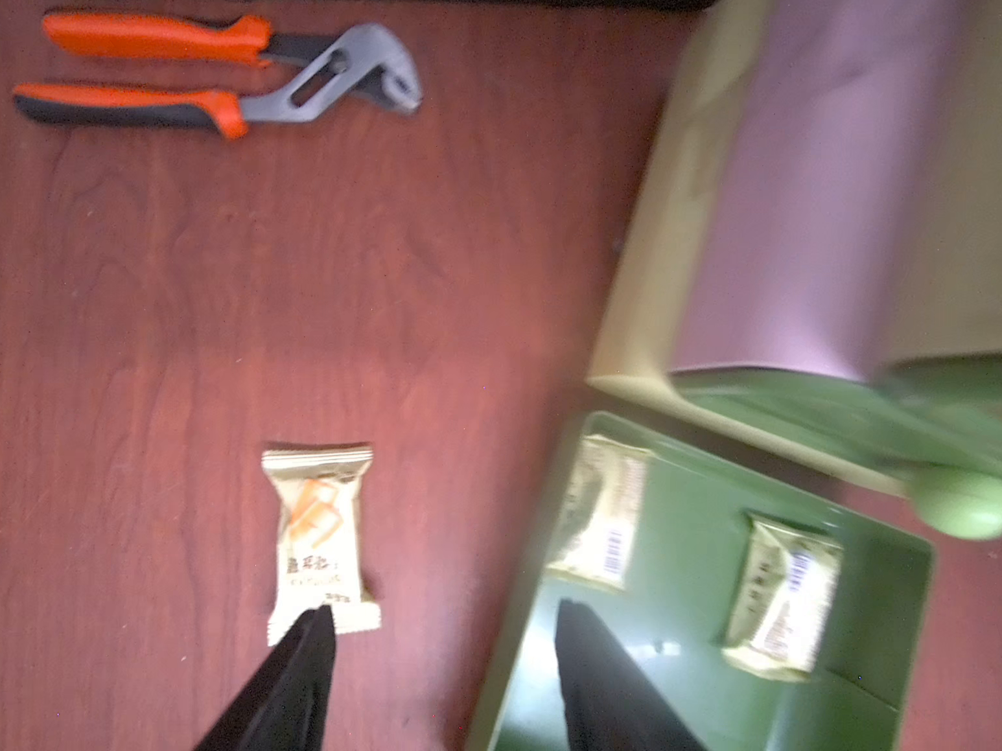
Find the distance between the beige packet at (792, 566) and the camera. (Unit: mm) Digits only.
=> 248
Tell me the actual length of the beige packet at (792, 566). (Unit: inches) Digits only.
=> 3.3
